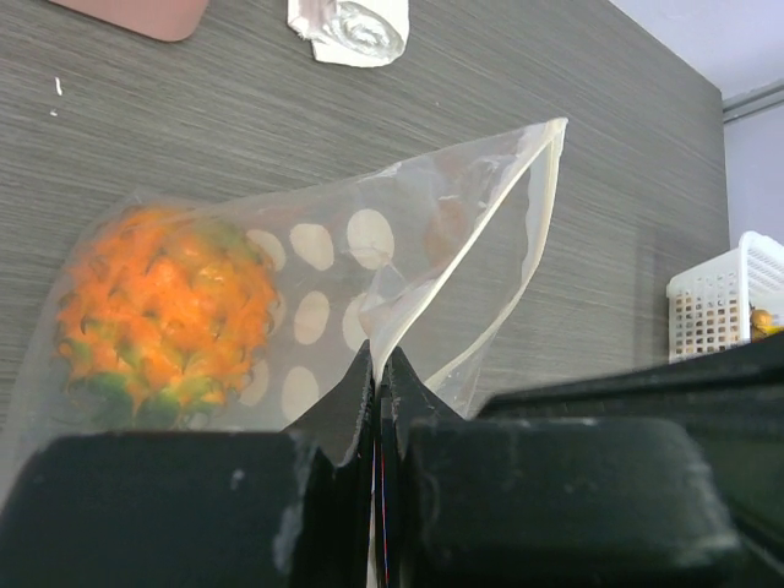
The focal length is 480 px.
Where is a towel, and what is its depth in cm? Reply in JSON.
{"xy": [363, 33], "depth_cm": 36.4}
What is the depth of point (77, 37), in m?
0.292
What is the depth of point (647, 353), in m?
0.582
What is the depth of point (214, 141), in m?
0.330
